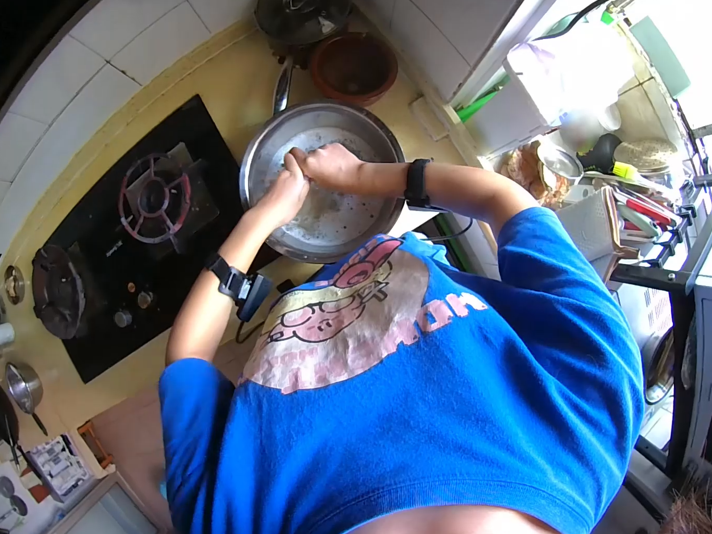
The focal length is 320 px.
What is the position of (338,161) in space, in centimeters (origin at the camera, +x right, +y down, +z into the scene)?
(-2.5, -16.2, 47.3)

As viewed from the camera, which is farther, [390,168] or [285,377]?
[390,168]

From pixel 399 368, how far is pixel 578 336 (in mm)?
125

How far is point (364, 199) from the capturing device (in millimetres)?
573

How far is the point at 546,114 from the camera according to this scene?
334mm

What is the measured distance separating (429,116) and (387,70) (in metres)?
0.135

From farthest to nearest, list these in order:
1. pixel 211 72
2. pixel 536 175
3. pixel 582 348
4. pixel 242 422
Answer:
pixel 536 175 → pixel 211 72 → pixel 242 422 → pixel 582 348

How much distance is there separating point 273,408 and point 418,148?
0.554 m

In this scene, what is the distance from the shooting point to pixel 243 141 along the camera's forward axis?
58.9 cm

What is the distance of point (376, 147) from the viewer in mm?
562

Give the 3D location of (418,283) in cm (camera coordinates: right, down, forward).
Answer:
(5.4, 1.4, 27.4)

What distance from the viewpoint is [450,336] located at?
0.213m

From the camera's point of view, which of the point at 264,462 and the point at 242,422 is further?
the point at 242,422

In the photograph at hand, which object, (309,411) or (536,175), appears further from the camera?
(536,175)

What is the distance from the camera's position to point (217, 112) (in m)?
0.583

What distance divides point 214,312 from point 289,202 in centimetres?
19.3

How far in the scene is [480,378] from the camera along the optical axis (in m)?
0.181

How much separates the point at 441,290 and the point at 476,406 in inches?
4.09

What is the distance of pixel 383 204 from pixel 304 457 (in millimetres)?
478

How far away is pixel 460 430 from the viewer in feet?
0.531

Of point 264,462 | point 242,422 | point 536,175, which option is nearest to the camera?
point 264,462

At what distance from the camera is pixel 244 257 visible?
1.330 ft

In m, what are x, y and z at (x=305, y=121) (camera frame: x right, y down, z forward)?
(-0.096, -0.283, 0.574)
